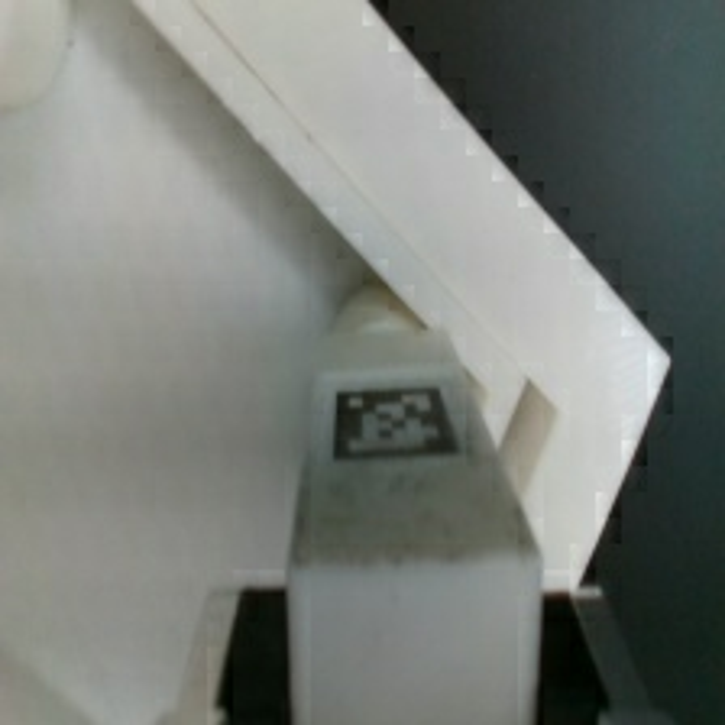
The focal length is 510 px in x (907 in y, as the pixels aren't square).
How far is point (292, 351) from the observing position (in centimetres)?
15.0

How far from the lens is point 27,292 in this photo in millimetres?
148

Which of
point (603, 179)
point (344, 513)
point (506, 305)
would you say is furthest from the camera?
point (603, 179)

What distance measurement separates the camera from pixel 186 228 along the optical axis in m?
0.145

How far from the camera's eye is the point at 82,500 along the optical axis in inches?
6.18

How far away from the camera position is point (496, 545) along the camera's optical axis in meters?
0.063

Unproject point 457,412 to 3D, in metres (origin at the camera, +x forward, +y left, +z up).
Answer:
(0.085, -0.015, -0.005)

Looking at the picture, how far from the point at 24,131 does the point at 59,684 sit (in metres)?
0.098

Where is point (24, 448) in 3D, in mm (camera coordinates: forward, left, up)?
(154, 104, -16)

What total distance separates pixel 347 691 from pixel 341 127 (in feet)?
0.242

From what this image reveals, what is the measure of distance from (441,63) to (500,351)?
49 mm

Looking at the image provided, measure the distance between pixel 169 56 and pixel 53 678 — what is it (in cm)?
11.8

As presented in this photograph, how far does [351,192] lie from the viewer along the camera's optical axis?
11.8cm

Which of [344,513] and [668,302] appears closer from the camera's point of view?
[344,513]

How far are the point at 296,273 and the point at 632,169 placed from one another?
97 millimetres

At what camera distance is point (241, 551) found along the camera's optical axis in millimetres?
159

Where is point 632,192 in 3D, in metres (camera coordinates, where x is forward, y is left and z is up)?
(0.147, -0.076, 0.026)

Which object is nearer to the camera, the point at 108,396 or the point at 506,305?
the point at 506,305

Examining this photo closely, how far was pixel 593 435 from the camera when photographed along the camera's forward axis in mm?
128

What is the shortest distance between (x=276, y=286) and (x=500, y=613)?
9.9cm

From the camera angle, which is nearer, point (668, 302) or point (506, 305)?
point (506, 305)

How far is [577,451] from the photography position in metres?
0.128

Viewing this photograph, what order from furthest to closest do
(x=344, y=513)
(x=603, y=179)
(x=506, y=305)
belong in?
1. (x=603, y=179)
2. (x=506, y=305)
3. (x=344, y=513)
